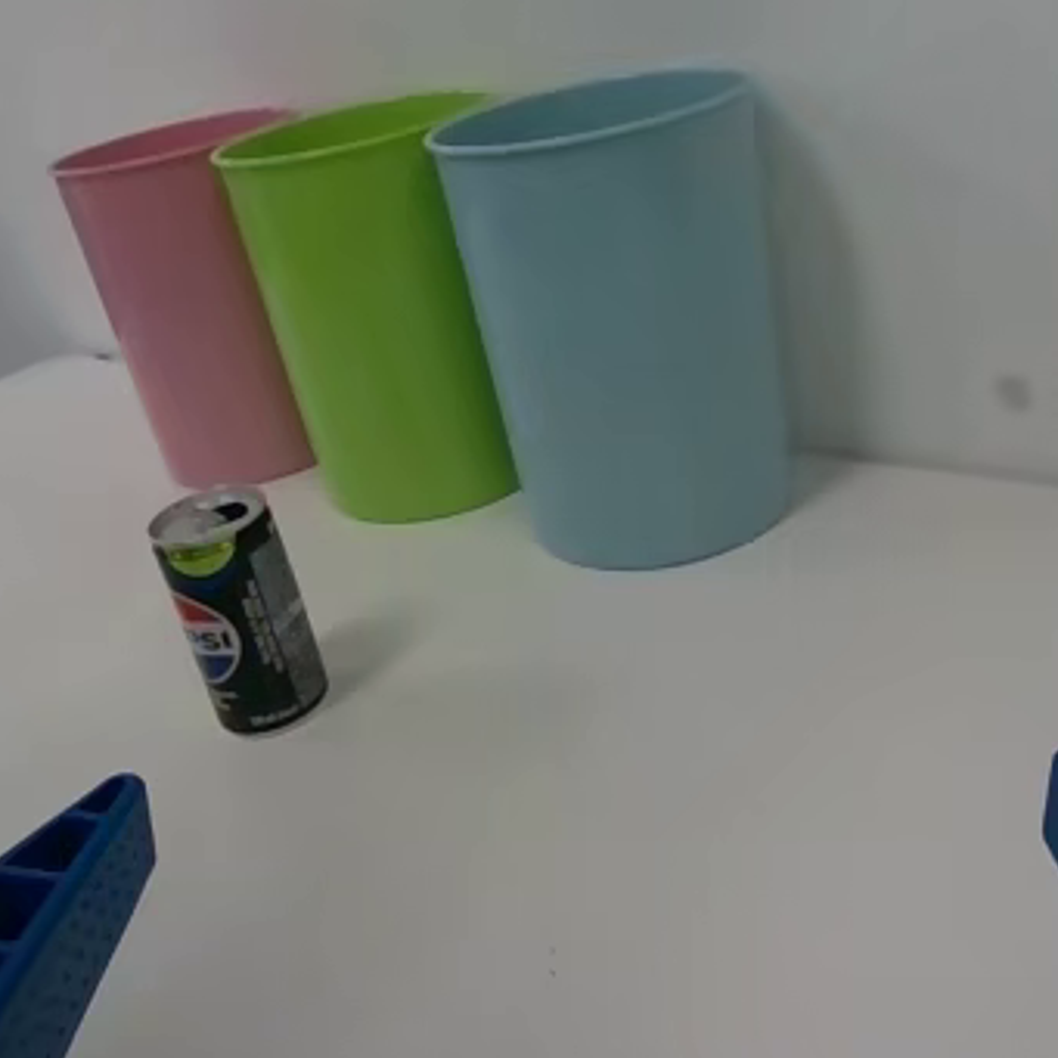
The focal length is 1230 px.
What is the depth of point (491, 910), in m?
0.43
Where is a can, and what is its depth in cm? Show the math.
Pixel: (243, 612)
Endpoints: (196, 490), (285, 725)
Apparent size = √((285 - 196)² + (725 - 490)²) = 251 px
Physical size ≈ 11.3 cm
Depth = focal length × physical size / apparent size = 1230 × 11.3 / 251 = 55.4 cm
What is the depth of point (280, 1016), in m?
0.40
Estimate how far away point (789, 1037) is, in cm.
36.1
